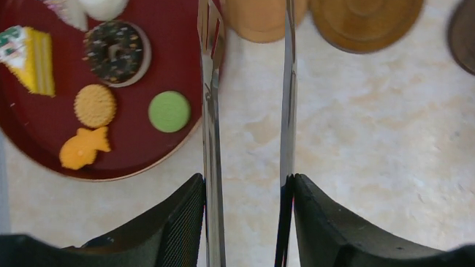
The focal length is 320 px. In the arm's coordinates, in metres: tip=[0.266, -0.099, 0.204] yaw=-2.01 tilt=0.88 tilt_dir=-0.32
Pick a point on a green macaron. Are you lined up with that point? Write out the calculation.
Green macaron: pixel (169, 106)
Spot straight below the gripper: (275, 160)
Offset right in the picture ≈ -0.114 m
Offset up in the picture ≈ 0.058 m
Picture right, in the arm's axes = (cos(yaw), sin(yaw)) = (cos(-2.01), sin(-2.01)) = (-0.425, -0.905)
Picture up, in the arm's axes = (-sin(yaw), cos(yaw)) = (0.905, -0.425)
Move = offset right × picture right + offset up × picture up = -0.114 × (-0.425, -0.905) + 0.058 × (0.905, -0.425) = (0.101, 0.079) m
Target = tip + move = (0.266, -0.099) + (0.101, 0.079) = (0.367, -0.020) m
Length of the move = √(0.101² + 0.079²) = 0.128 m
Lined up (within 0.02 m)? 0.128 ≥ 0.02, so no
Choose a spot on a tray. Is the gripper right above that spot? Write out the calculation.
Tray: pixel (36, 119)
Spot straight below the gripper: (275, 160)
Offset right in the picture ≈ -0.289 m
Offset up in the picture ≈ 0.046 m
Picture right, in the arm's axes = (cos(yaw), sin(yaw)) = (cos(-2.01), sin(-2.01)) = (-0.425, -0.905)
Picture up, in the arm's axes = (-sin(yaw), cos(yaw)) = (0.905, -0.425)
Move = offset right × picture right + offset up × picture up = -0.289 × (-0.425, -0.905) + 0.046 × (0.905, -0.425) = (0.164, 0.242) m
Target = tip + move = (0.266, -0.099) + (0.164, 0.242) = (0.430, 0.143) m
Length of the move = √(0.164² + 0.242²) = 0.292 m
Lined up (within 0.02 m)? 0.292 ≥ 0.02, so no
